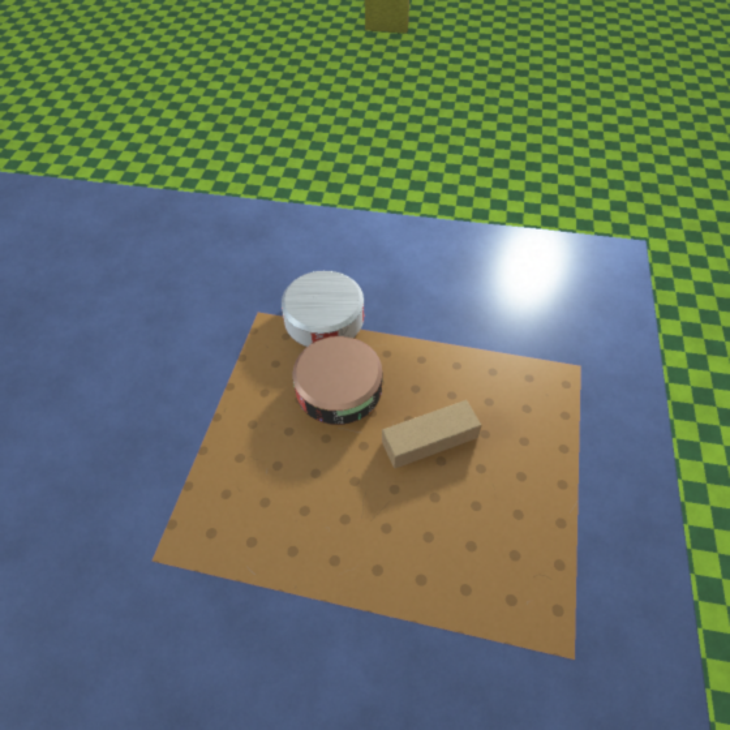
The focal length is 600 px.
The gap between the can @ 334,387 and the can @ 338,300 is 6 mm.
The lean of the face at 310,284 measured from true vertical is 90°.
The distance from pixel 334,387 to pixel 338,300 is 107 mm.
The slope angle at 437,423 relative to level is 0°.
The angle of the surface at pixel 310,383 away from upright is 90°.
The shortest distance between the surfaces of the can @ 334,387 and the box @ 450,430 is 29 mm.
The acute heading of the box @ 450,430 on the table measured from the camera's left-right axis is 21°.
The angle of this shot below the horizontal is 55°.
